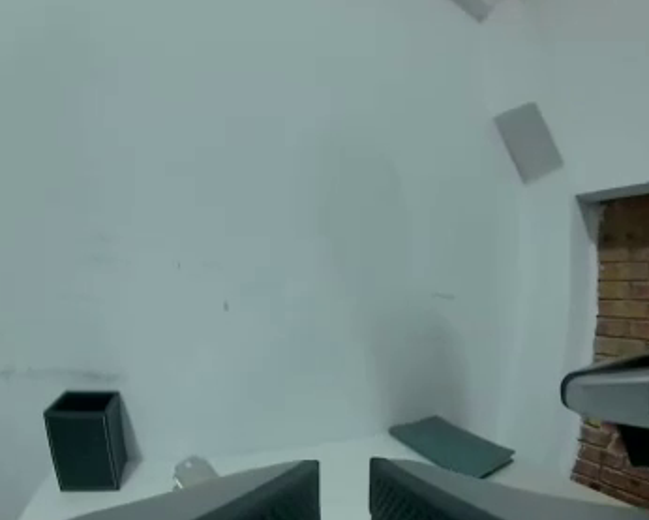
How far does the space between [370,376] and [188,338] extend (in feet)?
1.193

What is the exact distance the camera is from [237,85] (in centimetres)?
52.2

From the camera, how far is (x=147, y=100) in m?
0.455

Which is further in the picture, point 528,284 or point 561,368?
point 528,284

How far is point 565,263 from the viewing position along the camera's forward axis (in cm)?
70.0

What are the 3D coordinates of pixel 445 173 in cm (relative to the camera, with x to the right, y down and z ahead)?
(30.7, -23.3, 70.7)

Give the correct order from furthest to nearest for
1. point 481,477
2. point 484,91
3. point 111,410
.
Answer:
1. point 484,91
2. point 481,477
3. point 111,410

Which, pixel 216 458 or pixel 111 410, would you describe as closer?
pixel 111 410

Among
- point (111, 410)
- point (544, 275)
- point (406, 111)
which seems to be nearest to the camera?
point (111, 410)

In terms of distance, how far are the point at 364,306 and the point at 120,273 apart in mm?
445

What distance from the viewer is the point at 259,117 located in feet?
1.744

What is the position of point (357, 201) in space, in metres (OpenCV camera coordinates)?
(0.066, -0.121, 0.590)

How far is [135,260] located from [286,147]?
331mm

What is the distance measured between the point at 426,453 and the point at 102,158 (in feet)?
2.562

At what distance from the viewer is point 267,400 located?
0.465 m

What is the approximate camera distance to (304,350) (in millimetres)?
506

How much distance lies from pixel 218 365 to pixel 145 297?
0.163 m

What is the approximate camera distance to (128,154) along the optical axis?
0.436m

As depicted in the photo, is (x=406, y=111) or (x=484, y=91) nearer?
(x=406, y=111)

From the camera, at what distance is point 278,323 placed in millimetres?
494

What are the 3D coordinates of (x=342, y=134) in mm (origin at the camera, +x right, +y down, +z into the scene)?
(35, -267, 597)

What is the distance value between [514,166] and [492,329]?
1.882 ft

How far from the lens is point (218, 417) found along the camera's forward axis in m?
0.429
